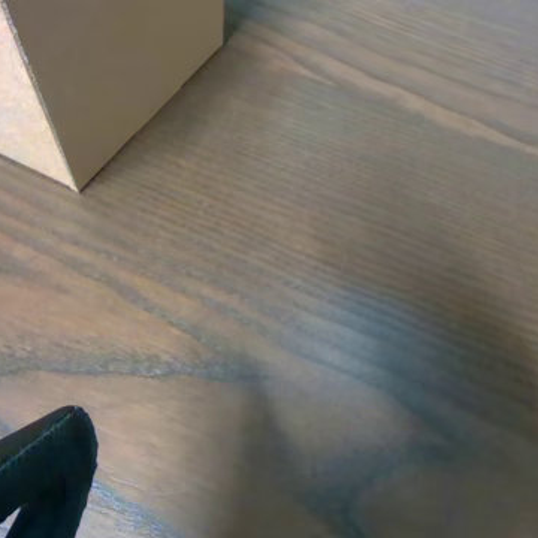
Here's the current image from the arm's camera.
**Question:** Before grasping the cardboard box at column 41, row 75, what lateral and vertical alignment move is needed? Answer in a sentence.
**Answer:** The sideways and vertical offset from the gripper's axis to the cardboard box at column 41, row 75 is 102mm left and 62mm up.

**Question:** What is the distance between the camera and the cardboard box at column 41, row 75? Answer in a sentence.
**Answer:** Along the camera's viewing axis, the cardboard box at column 41, row 75 is 173mm out.

